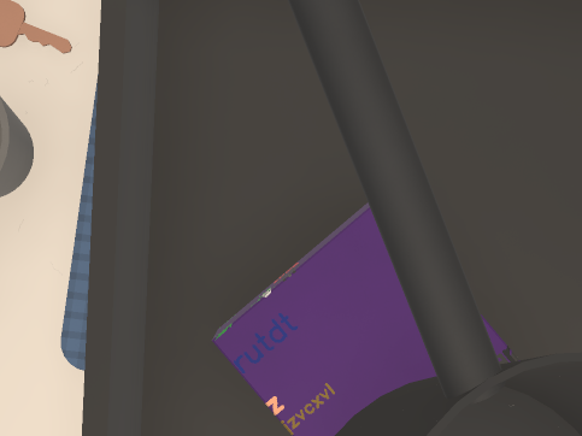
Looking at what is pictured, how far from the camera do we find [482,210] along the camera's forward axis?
54.5 cm

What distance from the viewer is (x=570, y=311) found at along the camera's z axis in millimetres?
545

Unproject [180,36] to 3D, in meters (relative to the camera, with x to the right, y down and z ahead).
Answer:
(-0.056, -0.091, 0.544)

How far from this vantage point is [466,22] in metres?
0.547

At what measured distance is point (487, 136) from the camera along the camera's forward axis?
54.6 cm

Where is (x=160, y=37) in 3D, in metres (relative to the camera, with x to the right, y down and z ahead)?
(-0.065, -0.091, 0.543)

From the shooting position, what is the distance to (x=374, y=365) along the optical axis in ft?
1.572

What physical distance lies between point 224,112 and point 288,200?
0.055 m

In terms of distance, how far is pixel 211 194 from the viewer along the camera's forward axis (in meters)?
0.542

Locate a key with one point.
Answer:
(10, 24)

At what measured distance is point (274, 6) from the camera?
0.545 metres

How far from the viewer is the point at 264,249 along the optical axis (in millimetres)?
542
